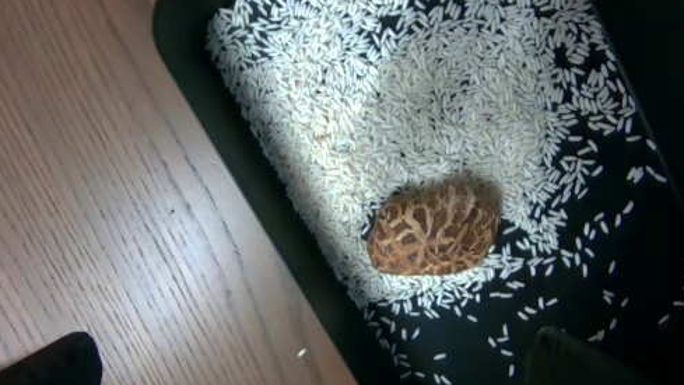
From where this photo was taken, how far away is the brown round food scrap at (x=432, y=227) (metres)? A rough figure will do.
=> 0.21 metres.
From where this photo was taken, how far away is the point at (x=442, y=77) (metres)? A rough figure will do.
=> 0.22 metres.
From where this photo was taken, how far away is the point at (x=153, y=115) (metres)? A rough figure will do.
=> 0.23 metres.
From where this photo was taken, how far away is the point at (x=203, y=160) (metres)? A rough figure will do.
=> 0.23 metres.
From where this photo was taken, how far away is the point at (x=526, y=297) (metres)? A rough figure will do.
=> 0.24 metres.
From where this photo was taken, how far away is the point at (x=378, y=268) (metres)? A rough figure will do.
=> 0.23 metres.
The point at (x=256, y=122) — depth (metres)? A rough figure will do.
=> 0.22 metres.
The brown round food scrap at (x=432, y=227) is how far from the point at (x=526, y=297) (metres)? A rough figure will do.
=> 0.07 metres.
